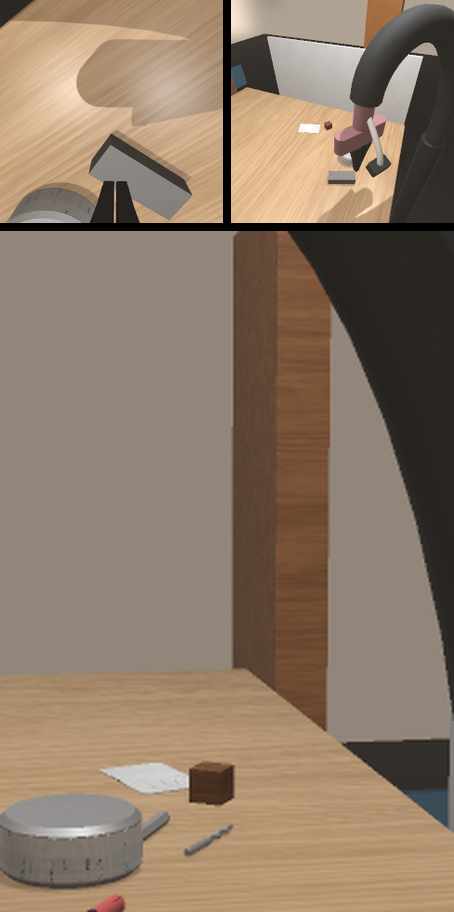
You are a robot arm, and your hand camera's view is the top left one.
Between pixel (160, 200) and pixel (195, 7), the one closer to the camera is pixel (195, 7).
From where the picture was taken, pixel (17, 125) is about 175 mm away.
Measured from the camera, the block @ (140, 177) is 162 mm away.
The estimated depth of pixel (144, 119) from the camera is 171 mm.
